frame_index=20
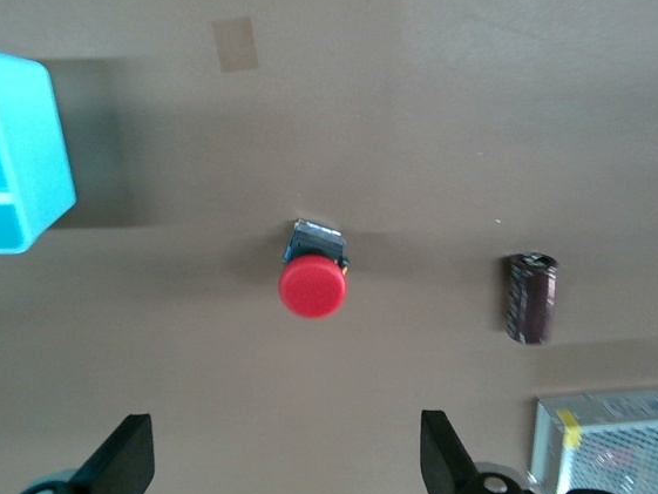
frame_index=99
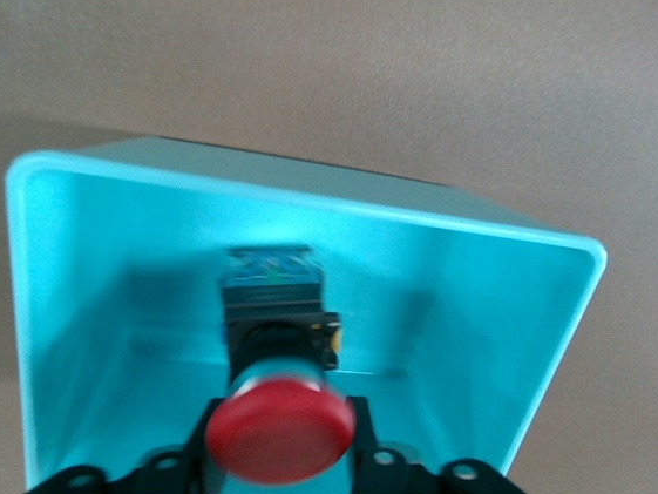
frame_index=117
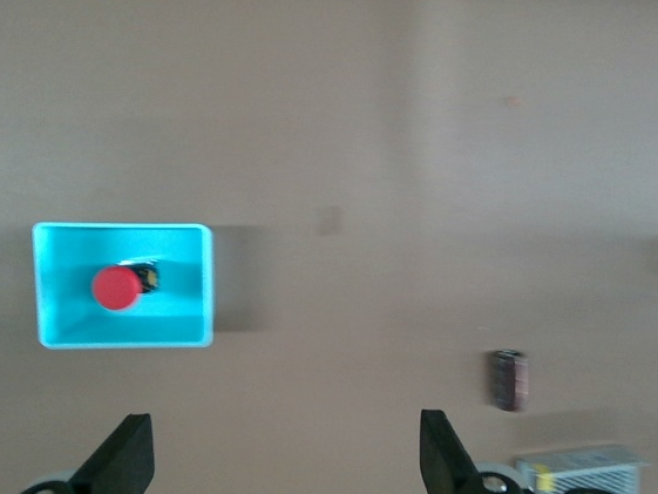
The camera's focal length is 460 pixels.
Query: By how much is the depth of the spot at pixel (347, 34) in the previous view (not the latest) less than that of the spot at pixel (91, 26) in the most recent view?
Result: 27.0 centimetres
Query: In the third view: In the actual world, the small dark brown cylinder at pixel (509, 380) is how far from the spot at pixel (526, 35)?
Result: Approximately 36.4 centimetres
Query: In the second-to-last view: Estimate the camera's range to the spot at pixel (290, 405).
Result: Approximately 11.3 centimetres
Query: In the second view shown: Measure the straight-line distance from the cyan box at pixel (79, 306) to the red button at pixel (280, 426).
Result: Approximately 7.0 centimetres
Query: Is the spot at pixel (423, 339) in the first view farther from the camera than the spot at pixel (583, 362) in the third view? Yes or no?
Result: No
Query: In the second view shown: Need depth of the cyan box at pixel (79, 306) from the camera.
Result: Approximately 13.2 centimetres
